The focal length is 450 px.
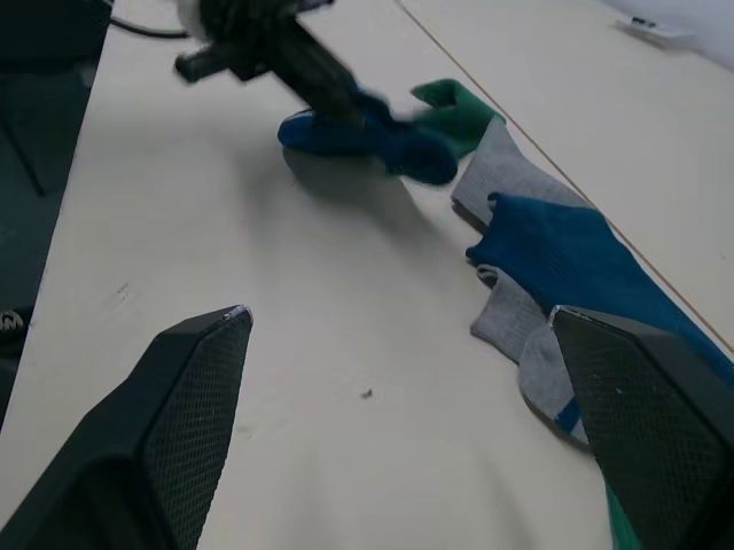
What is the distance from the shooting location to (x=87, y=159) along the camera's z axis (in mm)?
337

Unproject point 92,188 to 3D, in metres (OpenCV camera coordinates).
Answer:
(-0.195, -0.060, 0.315)

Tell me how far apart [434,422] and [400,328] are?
5.7 centimetres

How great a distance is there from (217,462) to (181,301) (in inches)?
7.48

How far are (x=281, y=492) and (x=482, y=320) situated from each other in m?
0.141

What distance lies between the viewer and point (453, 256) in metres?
0.299

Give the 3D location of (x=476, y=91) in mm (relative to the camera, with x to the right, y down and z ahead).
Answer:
(116, -193, 474)

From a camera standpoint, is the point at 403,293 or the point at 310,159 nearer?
the point at 403,293

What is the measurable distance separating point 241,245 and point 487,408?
0.176 metres

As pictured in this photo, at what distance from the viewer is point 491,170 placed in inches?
13.56

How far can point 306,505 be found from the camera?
185 mm

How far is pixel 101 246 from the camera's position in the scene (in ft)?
0.907

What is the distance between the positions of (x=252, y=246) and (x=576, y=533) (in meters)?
0.228

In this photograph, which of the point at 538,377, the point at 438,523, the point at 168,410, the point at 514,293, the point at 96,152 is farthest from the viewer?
the point at 96,152

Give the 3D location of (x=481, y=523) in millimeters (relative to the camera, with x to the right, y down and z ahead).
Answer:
(48, 106, 189)

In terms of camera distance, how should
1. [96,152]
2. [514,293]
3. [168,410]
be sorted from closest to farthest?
1. [168,410]
2. [514,293]
3. [96,152]

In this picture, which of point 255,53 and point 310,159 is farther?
point 310,159

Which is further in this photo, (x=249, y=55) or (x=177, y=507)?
(x=249, y=55)

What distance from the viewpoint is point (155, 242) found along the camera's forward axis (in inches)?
11.14

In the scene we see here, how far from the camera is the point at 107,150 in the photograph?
34.7 cm

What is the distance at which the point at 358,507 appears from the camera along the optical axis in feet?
0.615

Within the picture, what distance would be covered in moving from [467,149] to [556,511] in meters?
0.288

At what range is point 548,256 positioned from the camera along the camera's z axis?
0.924ft
